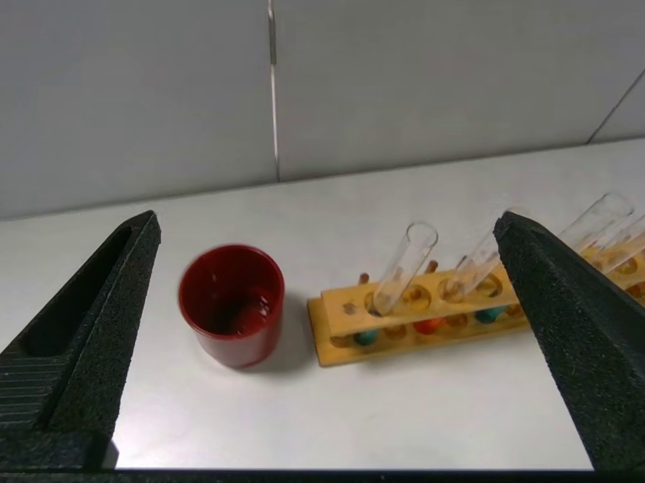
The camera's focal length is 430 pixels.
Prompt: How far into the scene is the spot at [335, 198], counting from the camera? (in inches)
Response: 19.7 in

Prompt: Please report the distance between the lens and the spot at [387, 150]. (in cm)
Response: 50.7 cm

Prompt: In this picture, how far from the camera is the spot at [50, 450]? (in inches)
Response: 2.3 in

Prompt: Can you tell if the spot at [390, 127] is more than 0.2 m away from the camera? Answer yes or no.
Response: yes

